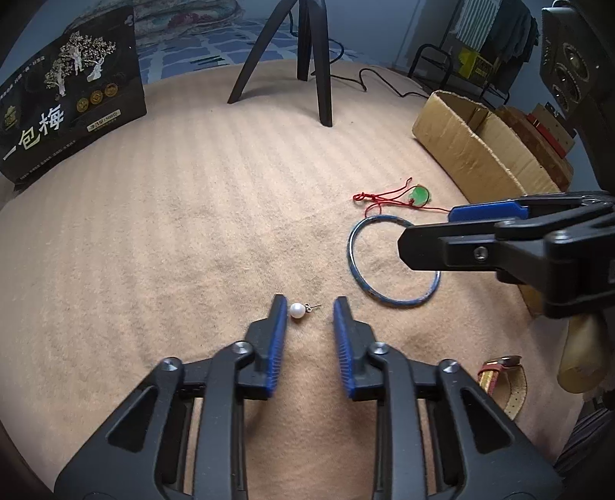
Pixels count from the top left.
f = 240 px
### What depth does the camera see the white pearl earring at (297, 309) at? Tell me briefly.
Looks like 0.123 m.

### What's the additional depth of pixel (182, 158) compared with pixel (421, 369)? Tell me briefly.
Around 0.104 m deeper.

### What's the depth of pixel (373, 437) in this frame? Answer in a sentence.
Its depth is about 0.096 m.

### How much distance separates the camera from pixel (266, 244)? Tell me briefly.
Looks like 0.145 m.

